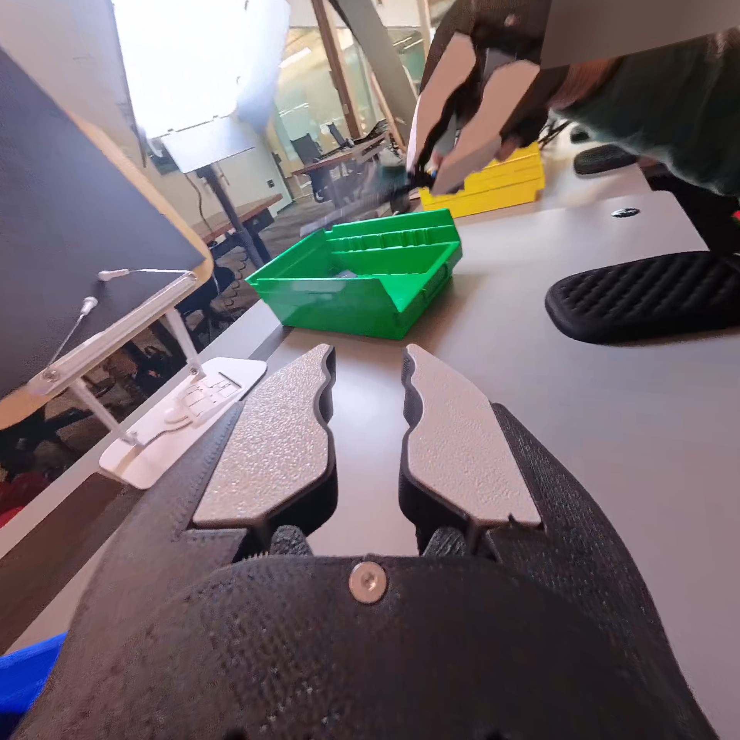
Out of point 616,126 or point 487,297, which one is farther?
point 487,297

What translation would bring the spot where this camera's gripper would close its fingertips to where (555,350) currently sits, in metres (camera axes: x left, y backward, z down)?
(-0.198, -0.186, -0.012)

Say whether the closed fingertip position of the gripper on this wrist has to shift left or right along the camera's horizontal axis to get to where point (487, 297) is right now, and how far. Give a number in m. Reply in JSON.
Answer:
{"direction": "right", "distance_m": 0.168}

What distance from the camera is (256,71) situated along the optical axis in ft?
1.874

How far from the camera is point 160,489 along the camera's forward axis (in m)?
0.068

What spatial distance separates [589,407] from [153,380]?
2.093 m

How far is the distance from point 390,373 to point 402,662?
13.68 inches

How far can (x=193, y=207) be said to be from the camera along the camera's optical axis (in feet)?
15.029

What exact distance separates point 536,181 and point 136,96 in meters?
0.785

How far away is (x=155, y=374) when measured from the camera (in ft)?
5.982

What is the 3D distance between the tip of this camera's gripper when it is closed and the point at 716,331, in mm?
353

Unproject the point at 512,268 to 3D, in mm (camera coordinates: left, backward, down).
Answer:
(-221, -481, -157)

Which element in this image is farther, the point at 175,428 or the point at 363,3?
the point at 363,3

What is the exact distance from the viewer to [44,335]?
29.4 cm

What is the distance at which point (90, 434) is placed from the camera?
1.964 metres

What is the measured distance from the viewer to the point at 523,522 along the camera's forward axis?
63 millimetres

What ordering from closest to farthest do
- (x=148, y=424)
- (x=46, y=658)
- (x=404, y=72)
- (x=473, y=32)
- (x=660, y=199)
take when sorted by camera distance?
(x=46, y=658)
(x=473, y=32)
(x=148, y=424)
(x=660, y=199)
(x=404, y=72)

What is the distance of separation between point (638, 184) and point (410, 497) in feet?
2.876

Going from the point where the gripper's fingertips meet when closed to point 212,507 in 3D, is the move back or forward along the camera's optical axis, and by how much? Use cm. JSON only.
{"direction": "back", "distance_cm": 8.0}

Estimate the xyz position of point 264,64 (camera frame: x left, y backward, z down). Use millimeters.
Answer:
(187, -551, -543)

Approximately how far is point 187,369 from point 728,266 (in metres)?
0.755

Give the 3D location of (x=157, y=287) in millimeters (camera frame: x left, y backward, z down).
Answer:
(262, -383, -102)

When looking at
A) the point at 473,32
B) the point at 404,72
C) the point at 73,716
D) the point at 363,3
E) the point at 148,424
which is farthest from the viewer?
the point at 404,72

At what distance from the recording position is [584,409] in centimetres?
27.1

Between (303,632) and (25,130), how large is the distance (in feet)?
1.756

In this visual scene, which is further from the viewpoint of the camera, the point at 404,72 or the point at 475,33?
the point at 404,72

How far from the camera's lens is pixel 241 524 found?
0.062 m
